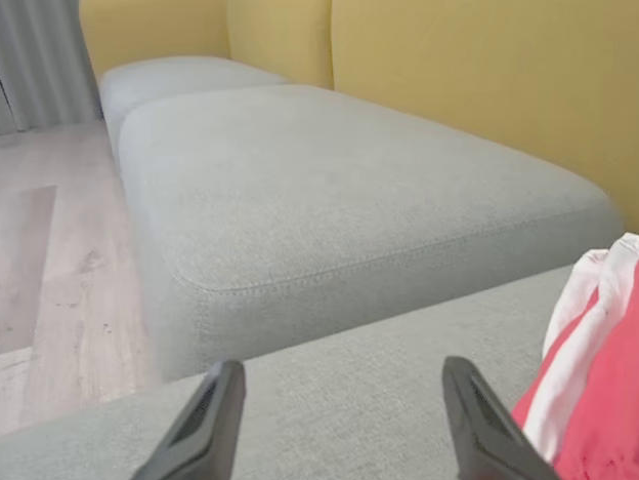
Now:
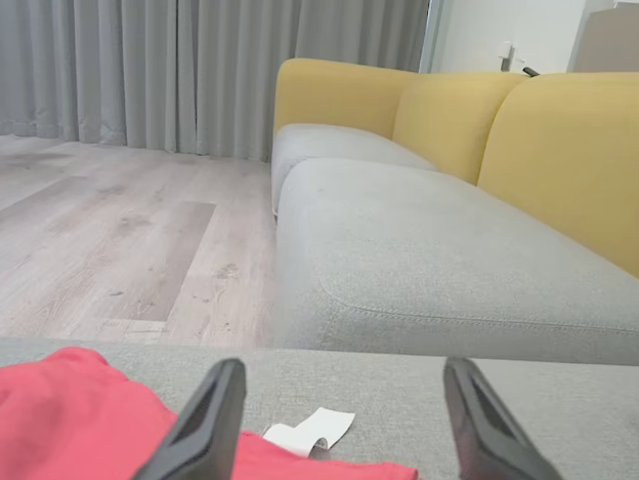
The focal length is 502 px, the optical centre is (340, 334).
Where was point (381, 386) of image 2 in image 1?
[268, 431]
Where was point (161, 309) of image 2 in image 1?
[22, 332]
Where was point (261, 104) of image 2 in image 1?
[74, 53]
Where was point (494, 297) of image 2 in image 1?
[384, 227]
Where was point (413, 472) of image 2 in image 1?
out of view
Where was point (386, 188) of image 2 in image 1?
[232, 120]
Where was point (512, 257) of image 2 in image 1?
[392, 170]
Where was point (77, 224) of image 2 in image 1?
out of view
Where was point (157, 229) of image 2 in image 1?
out of view
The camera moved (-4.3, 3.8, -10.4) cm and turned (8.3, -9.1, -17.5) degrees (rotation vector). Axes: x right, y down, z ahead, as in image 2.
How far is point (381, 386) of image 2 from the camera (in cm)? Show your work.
Same point in image 1: (268, 431)
Lens distortion: small
Without the rotation = (268, 431) rotated by (-8.3, 9.1, 17.5) degrees = (308, 491)
Disparity in y = 491 - 386 = 105 px
Pixels from centre = 491 - 334 = 157 px
Depth = (focal length * move down - pixels from centre * move ahead) / disparity = (502 * 3.8 - 157 * (-10.4)) / 105 = (1907.6 - (-1632.8)) / 105 = 3540.4 / 105 = 33.7 cm
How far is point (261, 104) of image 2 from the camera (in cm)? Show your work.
Same point in image 1: (74, 53)
Lens distortion: too large to triangulate
Depth: about 326.7 cm
